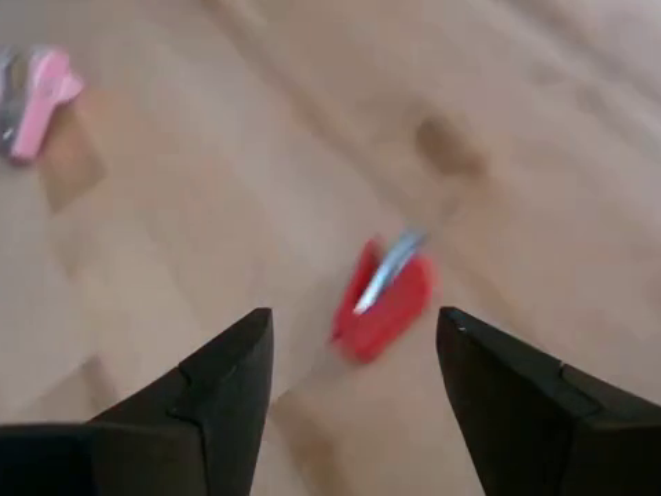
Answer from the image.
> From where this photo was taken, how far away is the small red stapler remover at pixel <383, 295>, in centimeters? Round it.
About 14 cm.
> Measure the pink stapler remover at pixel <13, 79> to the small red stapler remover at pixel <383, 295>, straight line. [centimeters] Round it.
About 20 cm.
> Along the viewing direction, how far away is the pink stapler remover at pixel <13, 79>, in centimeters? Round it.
About 20 cm.
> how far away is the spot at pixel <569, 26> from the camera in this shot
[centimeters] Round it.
About 18 cm.
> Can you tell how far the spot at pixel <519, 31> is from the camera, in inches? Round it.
About 7 in.
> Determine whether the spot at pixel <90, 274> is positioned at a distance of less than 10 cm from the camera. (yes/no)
No.
